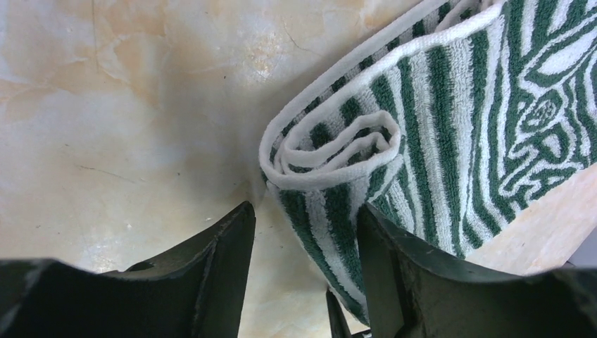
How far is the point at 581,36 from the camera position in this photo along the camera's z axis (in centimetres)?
16.8

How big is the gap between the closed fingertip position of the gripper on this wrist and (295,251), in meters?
0.05

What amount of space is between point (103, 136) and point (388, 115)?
0.11 metres

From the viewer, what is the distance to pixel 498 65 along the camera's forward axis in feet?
0.50

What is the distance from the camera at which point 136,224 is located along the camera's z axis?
12.7 cm

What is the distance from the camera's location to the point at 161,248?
5.49 inches

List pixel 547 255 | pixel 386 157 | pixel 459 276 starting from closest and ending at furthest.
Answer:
pixel 459 276, pixel 386 157, pixel 547 255

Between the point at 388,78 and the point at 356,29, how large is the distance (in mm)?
25

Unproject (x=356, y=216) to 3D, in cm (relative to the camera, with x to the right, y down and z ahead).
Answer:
(2.5, 2.2, 14.1)

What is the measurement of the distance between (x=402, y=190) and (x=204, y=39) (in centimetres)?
12.5

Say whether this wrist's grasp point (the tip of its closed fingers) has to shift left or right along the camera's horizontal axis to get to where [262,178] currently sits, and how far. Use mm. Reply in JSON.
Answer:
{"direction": "left", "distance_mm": 20}

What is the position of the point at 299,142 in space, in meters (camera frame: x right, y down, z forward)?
(-0.002, -0.011, 0.129)

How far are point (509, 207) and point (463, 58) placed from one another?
14.5cm

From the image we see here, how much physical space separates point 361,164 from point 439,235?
0.386 feet

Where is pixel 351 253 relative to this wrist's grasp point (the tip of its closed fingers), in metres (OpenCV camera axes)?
(0.025, 0.024, 0.007)

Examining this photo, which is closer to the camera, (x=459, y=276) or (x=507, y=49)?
(x=459, y=276)

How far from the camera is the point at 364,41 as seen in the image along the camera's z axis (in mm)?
134

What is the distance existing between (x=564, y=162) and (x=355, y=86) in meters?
0.20

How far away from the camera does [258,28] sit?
0.366ft

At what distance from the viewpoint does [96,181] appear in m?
0.11

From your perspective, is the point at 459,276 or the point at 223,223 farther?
the point at 223,223

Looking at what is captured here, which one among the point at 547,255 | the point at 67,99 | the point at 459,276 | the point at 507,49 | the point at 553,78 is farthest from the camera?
the point at 547,255

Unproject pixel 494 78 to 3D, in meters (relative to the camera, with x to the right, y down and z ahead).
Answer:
(0.098, -0.046, 0.155)

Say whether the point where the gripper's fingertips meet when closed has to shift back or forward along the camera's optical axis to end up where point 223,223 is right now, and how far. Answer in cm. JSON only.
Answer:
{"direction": "back", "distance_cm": 3.7}

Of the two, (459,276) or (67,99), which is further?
(67,99)

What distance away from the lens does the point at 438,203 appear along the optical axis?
0.19 metres

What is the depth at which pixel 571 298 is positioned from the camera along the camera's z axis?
3.3cm
